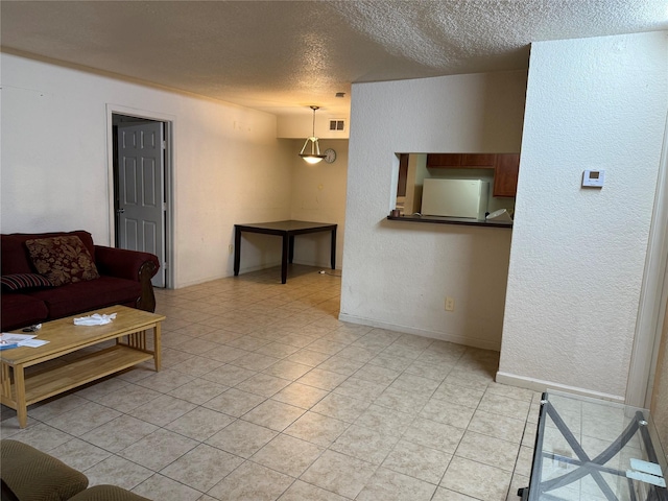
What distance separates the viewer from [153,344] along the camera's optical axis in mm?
3271

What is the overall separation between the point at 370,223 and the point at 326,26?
187 cm

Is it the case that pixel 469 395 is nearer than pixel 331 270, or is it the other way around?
pixel 469 395

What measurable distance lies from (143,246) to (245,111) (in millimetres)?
2182

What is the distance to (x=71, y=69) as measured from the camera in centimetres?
386

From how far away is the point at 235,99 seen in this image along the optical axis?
5.24 m

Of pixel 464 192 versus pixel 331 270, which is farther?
pixel 331 270

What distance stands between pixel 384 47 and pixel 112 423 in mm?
2776

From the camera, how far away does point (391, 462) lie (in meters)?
2.11

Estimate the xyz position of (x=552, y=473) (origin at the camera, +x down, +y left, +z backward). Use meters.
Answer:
(0.78, -0.76, -1.54)

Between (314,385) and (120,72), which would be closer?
(314,385)

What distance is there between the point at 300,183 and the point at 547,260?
4.64 meters

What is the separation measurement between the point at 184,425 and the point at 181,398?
319mm

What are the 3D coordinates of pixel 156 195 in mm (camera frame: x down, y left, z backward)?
(-626, 2034, -5070)

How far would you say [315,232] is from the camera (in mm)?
6488

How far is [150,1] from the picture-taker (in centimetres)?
236

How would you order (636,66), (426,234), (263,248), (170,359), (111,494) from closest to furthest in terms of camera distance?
1. (111,494)
2. (636,66)
3. (170,359)
4. (426,234)
5. (263,248)

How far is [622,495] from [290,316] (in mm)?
3189

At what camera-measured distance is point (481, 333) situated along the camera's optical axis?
372 cm

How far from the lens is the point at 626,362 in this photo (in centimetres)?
274

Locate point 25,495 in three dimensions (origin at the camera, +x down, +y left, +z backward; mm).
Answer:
(674, 849, -1221)

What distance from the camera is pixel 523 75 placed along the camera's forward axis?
334 cm

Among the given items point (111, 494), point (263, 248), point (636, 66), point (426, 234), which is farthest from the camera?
point (263, 248)
